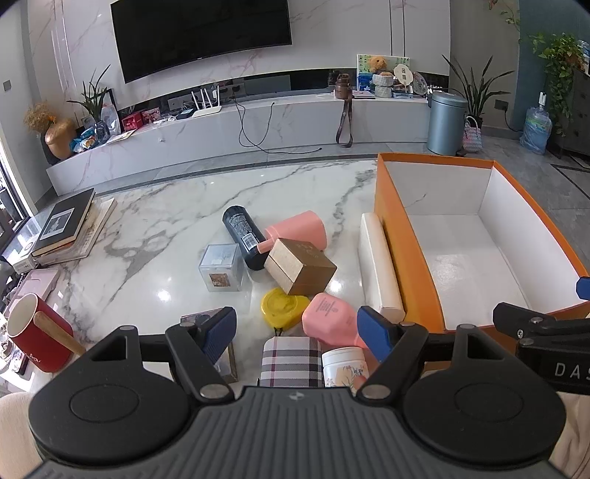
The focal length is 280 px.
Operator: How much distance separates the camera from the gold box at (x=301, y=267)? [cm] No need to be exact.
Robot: 29 cm.
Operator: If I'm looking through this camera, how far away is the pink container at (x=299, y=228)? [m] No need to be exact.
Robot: 0.36 m.
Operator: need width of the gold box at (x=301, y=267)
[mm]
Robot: 78 mm.
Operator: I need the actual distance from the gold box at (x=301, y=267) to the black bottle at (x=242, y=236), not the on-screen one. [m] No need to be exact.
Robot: 0.14 m.
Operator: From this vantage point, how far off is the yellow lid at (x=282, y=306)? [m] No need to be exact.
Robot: 0.30 m.
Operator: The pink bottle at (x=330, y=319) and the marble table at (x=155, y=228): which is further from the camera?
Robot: The marble table.
